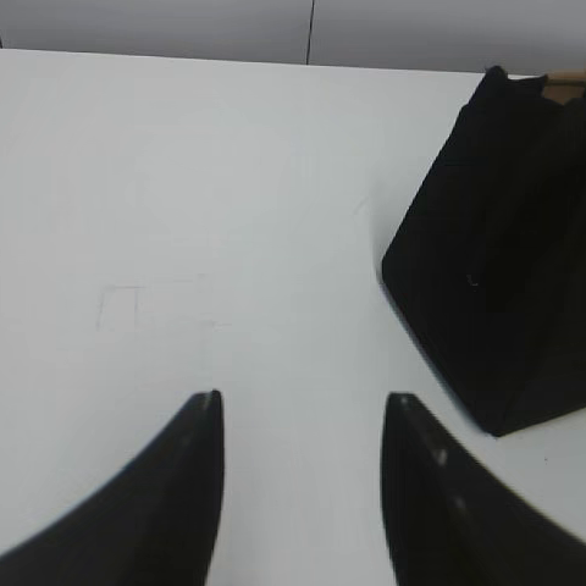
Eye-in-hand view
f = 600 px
Centering the tool tip on the bag at 534,244 calls for a sideways translation of 0.116 m to the right.
Projected onto the approach axis, the distance from the fingertips to the bag at 534,244 comes to 0.185 m.
